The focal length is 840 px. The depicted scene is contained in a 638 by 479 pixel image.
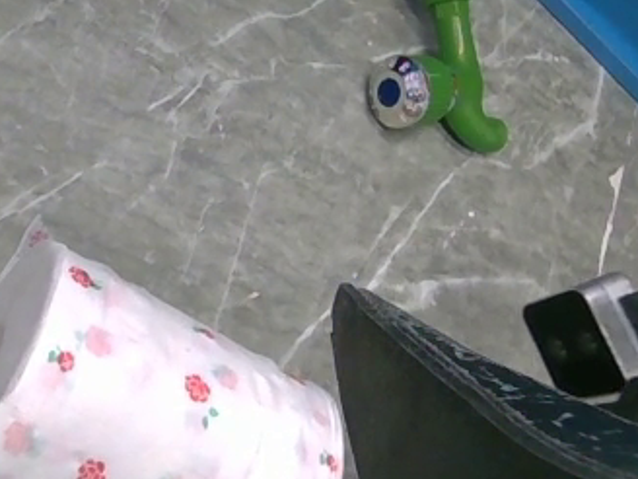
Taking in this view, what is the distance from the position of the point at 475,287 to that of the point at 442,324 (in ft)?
0.12

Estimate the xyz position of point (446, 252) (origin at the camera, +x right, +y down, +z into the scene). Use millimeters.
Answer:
(66, 6, 485)

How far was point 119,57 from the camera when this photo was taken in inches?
15.21

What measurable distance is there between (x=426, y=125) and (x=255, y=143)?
10.1 centimetres

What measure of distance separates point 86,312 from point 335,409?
0.10m

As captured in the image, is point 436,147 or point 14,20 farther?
point 436,147

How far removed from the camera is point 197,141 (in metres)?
0.40

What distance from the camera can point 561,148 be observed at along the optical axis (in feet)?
1.86

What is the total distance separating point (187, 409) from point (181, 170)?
16.7 centimetres

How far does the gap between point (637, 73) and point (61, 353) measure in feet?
1.63

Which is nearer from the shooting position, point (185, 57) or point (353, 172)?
point (185, 57)

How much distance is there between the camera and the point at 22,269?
28.3 cm

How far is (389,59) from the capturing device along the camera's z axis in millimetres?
462

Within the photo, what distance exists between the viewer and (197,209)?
394mm

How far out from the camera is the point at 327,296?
42.8 cm

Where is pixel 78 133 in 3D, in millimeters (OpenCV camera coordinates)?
(-107, -48, 364)

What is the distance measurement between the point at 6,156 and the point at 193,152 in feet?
0.31

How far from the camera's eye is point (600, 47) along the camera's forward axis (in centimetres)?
60.4

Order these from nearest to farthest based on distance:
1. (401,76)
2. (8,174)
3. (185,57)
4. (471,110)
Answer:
1. (8,174)
2. (185,57)
3. (401,76)
4. (471,110)

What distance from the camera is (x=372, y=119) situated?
47.6 centimetres

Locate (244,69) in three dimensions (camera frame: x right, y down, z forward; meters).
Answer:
(-0.039, -0.087, 0.430)

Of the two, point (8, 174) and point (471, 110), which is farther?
point (471, 110)

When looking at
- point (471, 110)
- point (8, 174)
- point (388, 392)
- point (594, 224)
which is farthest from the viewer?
point (594, 224)
